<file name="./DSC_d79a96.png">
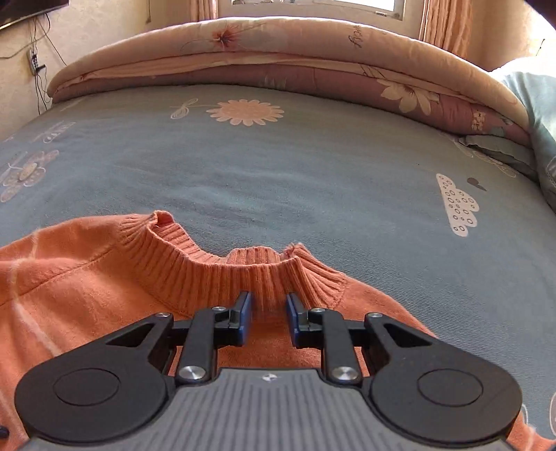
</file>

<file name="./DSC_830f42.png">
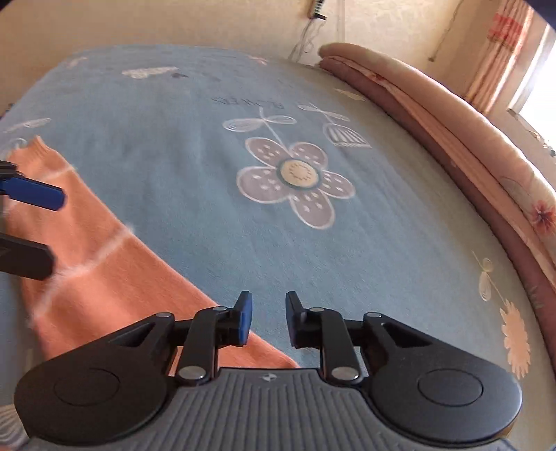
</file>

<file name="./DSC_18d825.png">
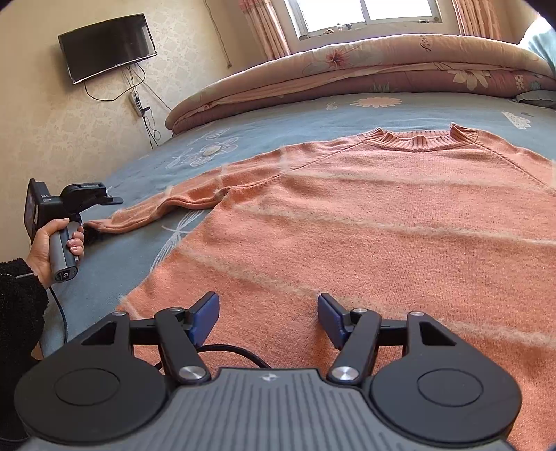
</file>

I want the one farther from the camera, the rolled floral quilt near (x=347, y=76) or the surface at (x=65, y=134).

the surface at (x=65, y=134)

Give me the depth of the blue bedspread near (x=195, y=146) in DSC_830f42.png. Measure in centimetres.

about 31.3 cm

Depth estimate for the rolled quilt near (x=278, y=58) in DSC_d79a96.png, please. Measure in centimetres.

about 52.7 cm

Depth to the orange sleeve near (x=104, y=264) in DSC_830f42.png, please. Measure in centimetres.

about 17.8 cm

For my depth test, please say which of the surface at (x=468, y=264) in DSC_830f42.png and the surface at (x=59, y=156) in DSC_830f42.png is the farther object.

the surface at (x=468, y=264) in DSC_830f42.png

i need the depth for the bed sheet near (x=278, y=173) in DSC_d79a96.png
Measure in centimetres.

about 30.4 cm

